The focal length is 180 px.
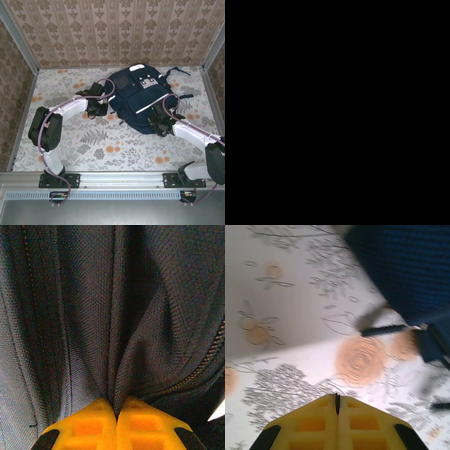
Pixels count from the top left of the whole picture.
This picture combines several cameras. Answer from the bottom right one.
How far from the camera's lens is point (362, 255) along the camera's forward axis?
0.397ft

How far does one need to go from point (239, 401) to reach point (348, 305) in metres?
0.102

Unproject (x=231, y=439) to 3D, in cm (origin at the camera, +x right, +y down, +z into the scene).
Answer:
(-7.5, 7.3, 12.7)

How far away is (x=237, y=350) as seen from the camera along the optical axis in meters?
0.118

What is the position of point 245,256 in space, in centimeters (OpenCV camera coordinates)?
(-5.7, -5.0, 11.1)

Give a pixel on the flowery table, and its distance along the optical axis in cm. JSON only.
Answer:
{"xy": [299, 328], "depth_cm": 12.7}

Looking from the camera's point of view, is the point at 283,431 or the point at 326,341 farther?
the point at 326,341

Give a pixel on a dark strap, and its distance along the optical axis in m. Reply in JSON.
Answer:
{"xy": [388, 330], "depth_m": 0.128}

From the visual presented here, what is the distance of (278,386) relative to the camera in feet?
0.425

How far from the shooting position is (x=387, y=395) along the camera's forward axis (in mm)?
155

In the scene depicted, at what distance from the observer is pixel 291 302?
0.122 m

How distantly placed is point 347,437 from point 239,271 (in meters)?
0.111

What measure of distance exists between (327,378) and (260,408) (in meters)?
0.052

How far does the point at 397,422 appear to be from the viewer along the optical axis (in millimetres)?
64

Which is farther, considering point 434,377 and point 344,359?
point 434,377

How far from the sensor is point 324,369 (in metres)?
0.136

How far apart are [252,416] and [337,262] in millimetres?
124

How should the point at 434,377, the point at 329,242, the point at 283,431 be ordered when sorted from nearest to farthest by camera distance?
the point at 283,431, the point at 329,242, the point at 434,377

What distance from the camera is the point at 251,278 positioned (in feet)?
0.372
